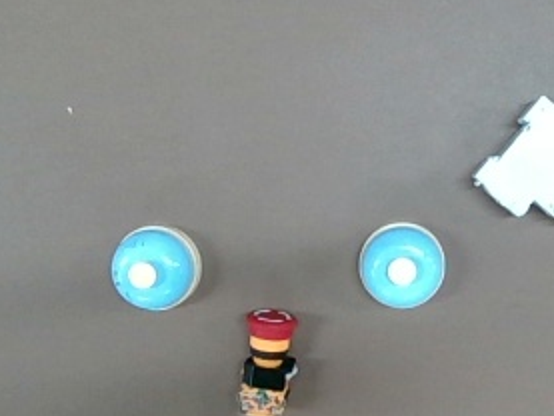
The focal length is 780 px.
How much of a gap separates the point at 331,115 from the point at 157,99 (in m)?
0.130

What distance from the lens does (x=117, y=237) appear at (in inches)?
23.99

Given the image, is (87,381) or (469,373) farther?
(87,381)

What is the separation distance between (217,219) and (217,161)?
0.143 feet

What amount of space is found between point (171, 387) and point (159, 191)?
0.152m

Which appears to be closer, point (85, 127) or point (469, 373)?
point (469, 373)

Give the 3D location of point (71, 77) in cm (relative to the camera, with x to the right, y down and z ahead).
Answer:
(-15.1, -9.7, 60.8)

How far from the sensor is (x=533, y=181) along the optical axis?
1.720 ft

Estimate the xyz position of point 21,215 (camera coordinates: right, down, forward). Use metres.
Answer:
(-0.193, 0.006, 0.620)

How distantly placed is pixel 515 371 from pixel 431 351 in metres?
0.066

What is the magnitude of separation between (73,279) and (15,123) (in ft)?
0.410

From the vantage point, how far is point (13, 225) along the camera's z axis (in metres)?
0.621

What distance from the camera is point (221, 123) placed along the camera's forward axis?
0.592 metres

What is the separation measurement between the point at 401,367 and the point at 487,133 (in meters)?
0.188

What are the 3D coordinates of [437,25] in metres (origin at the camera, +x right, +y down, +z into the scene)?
(0.117, -0.133, 0.561)

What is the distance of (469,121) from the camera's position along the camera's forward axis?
22.12 inches

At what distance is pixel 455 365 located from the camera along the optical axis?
0.573m

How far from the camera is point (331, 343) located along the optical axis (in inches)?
23.13

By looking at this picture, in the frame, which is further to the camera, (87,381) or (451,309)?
(87,381)

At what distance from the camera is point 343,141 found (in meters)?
0.578

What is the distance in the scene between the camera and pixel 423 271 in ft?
1.767
